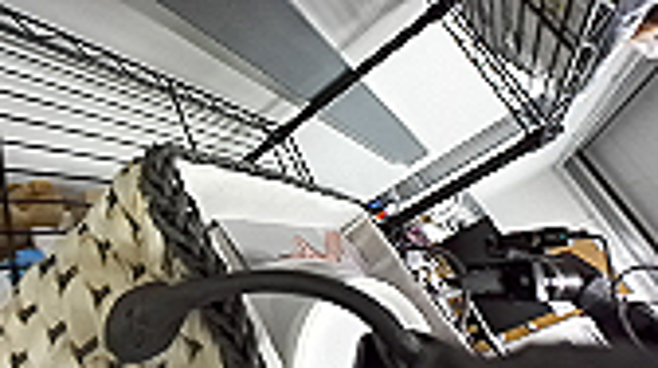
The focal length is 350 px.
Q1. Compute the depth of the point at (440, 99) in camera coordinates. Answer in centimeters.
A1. The camera is 115.3 cm from the point at (440, 99).

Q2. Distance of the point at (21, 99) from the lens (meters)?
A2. It's 0.530 m away.

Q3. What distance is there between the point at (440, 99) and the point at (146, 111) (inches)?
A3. I get 34.7 in.

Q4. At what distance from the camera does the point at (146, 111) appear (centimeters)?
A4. Looks like 66.6 cm.

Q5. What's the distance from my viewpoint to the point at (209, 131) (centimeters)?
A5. The point at (209, 131) sits about 79.8 cm away.

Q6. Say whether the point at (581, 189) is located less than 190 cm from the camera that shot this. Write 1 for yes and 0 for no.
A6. 0

